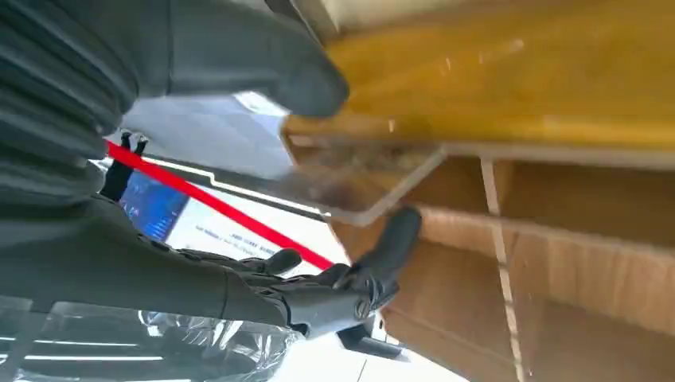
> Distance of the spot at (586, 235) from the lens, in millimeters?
112 millimeters or so.
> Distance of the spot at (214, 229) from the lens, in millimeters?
4771 millimeters or so.
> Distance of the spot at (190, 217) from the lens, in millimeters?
5294 millimeters or so.
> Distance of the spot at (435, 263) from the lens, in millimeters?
240 millimeters or so.
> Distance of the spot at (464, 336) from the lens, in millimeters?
203 millimeters or so.
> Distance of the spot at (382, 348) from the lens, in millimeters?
1247 millimeters or so.
